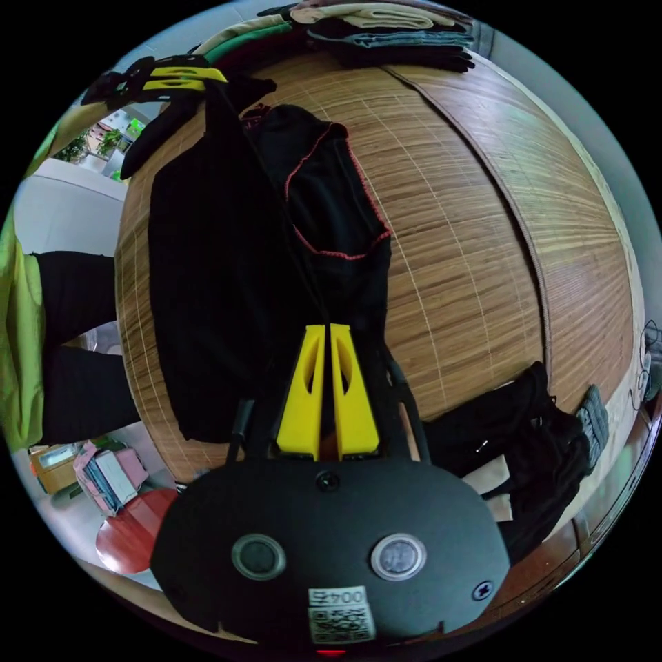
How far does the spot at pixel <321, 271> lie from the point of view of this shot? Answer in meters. roughly 0.173 m
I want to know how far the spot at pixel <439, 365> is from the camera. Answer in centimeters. roughly 16.8 cm
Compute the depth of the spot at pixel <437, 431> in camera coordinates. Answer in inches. roughly 6.2 in
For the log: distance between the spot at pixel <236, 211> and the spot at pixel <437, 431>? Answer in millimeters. roughly 322 mm
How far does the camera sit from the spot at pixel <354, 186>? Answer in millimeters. roughly 164 mm
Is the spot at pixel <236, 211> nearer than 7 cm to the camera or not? no
